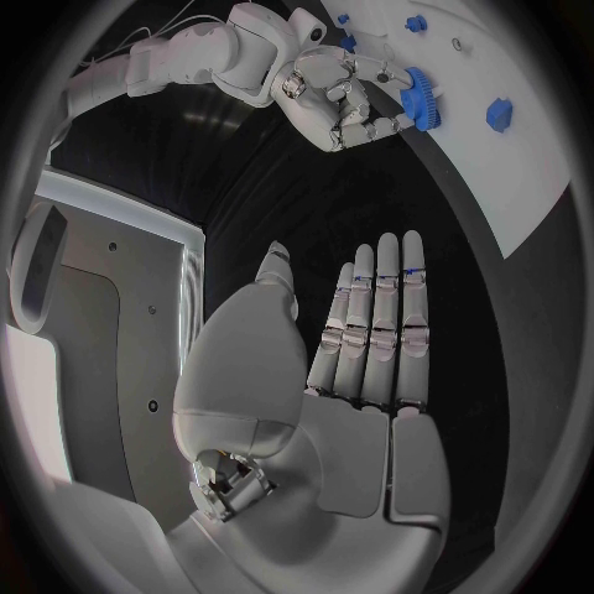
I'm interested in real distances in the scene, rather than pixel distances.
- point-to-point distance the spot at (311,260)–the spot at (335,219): 16 cm
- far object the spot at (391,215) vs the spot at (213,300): The spot at (213,300)
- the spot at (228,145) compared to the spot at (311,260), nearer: The spot at (311,260)
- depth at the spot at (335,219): 62 cm
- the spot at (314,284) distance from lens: 65 cm
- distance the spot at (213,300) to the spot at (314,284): 95 cm
